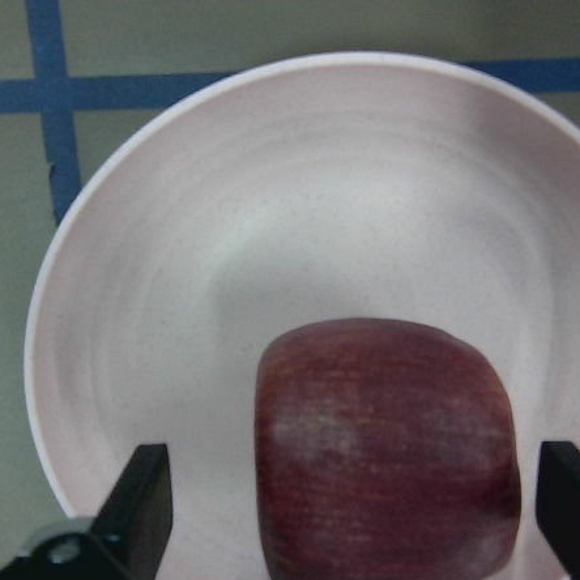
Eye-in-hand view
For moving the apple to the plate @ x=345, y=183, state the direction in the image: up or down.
up
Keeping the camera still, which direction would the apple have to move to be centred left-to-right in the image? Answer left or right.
left
